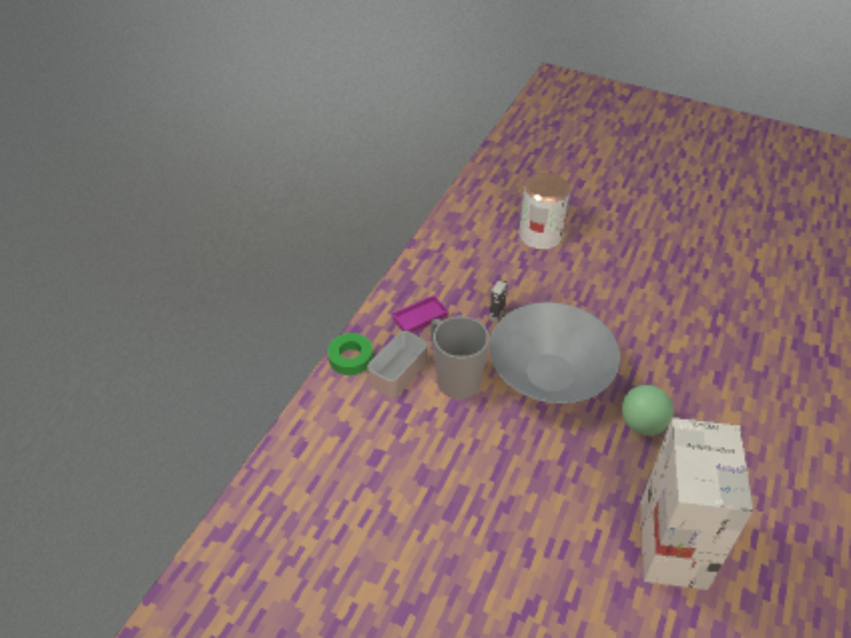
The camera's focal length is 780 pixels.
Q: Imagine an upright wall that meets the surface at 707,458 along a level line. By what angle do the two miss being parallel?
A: Roughly 90°
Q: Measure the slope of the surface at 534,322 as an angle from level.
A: Roughly 42°
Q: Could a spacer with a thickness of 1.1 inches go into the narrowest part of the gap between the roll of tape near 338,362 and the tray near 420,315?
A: Yes
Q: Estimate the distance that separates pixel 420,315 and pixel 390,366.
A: Roughly 4.2 inches
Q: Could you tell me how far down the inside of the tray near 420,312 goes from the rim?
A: Roughly 0.4 inches
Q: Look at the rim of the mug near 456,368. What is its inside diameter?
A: Roughly 2.7 inches
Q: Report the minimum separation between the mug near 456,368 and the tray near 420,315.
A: Roughly 2.1 inches
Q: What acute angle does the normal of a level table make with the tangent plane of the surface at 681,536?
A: Roughly 0°
